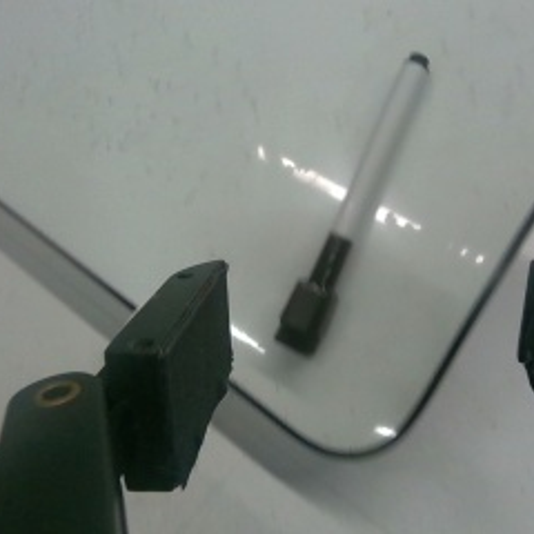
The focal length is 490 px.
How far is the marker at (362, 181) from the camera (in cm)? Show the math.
Physical size ≈ 12.4 cm
Edge pixels: (292, 347), (417, 54)
Apparent size = √((417 − 292)² + (347 − 54)²) = 319 px
Depth = focal length × physical size ÷ apparent size = 490 × 12.4 ÷ 319 = 19.0 cm
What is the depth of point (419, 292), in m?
0.18
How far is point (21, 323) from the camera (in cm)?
23.1
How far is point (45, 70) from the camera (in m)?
0.25
